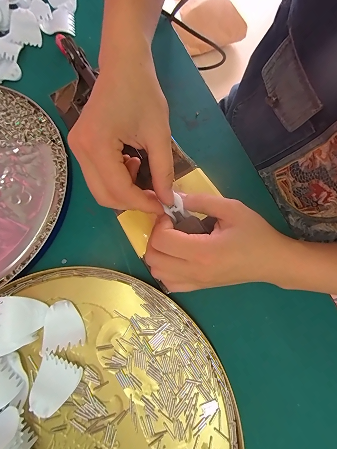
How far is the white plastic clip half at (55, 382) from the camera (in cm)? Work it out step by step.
Opposite edges: (61, 357), (39, 418)
Real span ≈ 5.9 cm
Apparent span = √((61 - 39)² + (418 - 357)²) = 65 px
Focal length ≈ 240 px
Depth = focal length × real span / apparent span = 240 × 5.9 / 65 = 21.8 cm
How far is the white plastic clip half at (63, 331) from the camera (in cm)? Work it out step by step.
Opposite edges: (60, 300), (60, 351)
Real span ≈ 5.0 cm
Apparent span = 351 - 300 = 51 px
Depth = focal length × real span / apparent span = 240 × 5.0 / 51 = 23.5 cm
